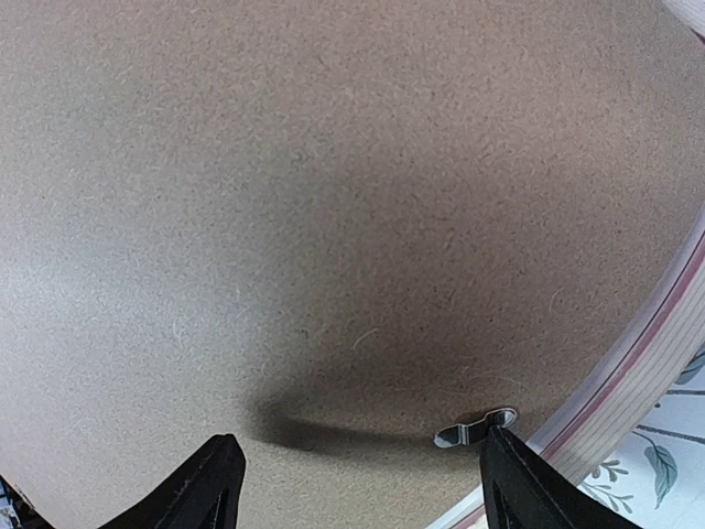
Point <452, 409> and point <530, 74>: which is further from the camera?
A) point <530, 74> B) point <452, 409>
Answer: B
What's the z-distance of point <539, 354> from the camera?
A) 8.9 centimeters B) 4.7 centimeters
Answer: A
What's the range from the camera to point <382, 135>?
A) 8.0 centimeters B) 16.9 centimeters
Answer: A
